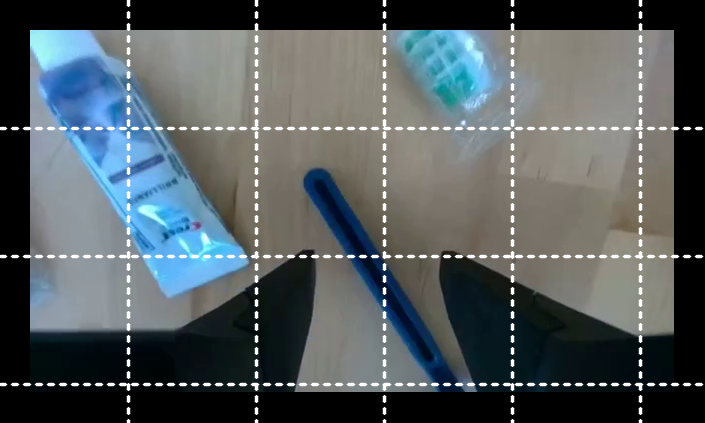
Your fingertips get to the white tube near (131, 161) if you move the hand three inches to the left, one inch up and zero inches forward.
